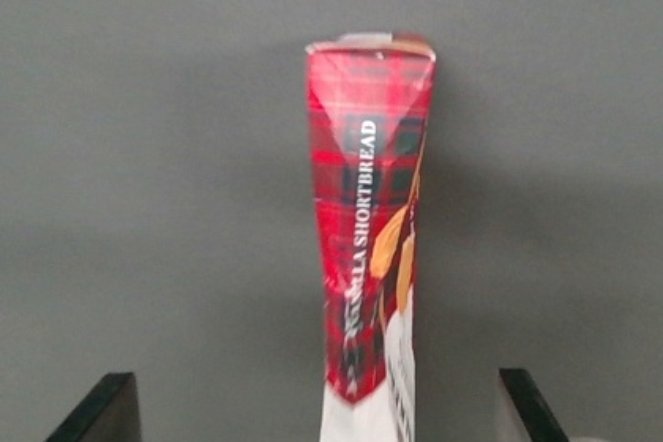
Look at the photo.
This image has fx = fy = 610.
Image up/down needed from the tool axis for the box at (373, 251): up
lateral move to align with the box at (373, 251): right: 1.7 cm
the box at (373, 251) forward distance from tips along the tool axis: 4.4 cm
